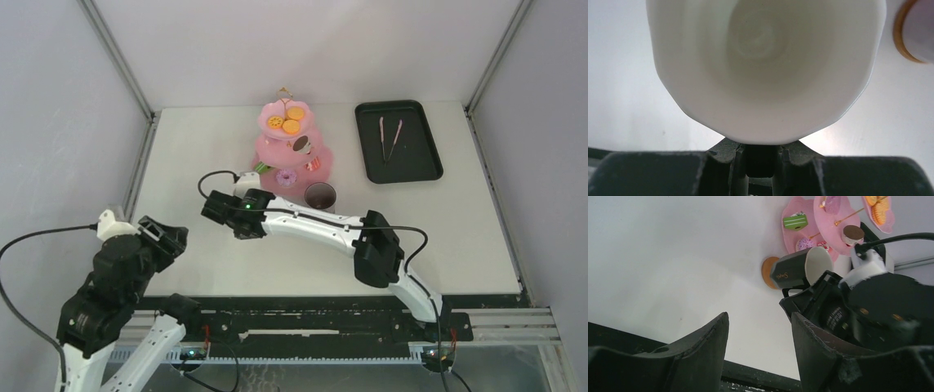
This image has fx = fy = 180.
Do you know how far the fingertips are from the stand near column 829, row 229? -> 41 cm
